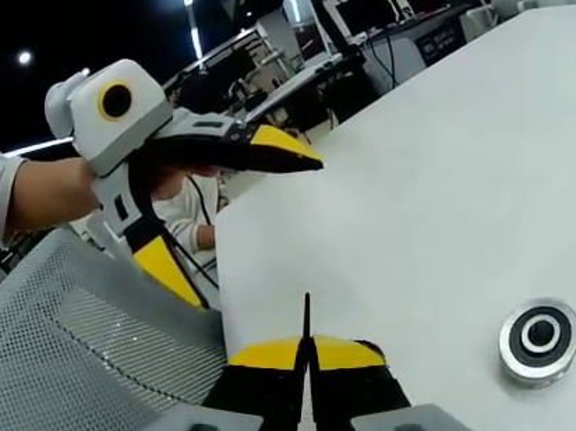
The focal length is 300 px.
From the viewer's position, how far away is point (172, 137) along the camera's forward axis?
19.9 centimetres

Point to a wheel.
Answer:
(539,338)

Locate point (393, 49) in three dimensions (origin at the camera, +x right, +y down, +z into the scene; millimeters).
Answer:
(764, -1197, 1800)

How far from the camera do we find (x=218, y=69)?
3.461 metres

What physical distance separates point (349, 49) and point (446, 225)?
619mm

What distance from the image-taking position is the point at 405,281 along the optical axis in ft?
0.607

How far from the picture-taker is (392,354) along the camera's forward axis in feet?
0.484

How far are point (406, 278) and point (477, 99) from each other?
29.4 cm

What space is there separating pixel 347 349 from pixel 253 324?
0.164 meters

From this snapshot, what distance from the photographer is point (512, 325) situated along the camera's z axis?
9.8 cm

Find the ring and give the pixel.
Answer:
(306, 317)

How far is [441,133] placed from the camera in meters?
0.307

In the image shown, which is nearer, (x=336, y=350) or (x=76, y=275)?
(x=336, y=350)

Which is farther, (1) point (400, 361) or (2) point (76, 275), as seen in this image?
(2) point (76, 275)

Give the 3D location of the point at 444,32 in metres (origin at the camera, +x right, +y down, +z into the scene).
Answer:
(1.126, -1.311, 1.618)

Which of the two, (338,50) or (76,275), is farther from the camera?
(338,50)

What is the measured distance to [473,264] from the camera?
0.158 meters

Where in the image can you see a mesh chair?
[49,385]

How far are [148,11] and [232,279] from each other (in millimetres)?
4159

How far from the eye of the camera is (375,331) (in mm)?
167
